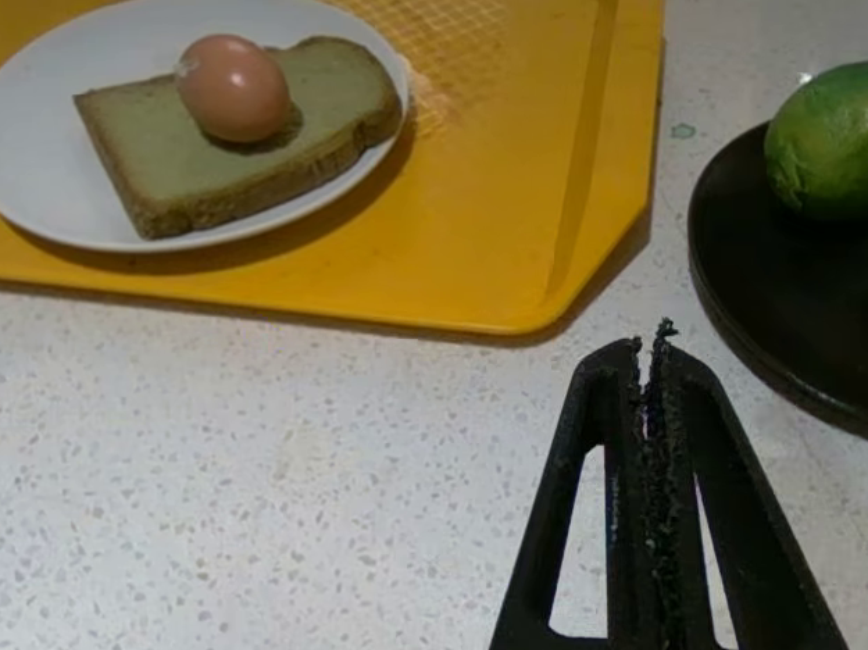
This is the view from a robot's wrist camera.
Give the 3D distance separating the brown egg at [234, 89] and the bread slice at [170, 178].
4.6 cm
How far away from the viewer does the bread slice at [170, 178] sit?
37.3 cm
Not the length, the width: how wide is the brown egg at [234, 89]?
4.3 cm
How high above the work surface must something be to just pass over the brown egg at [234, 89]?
6.1 cm
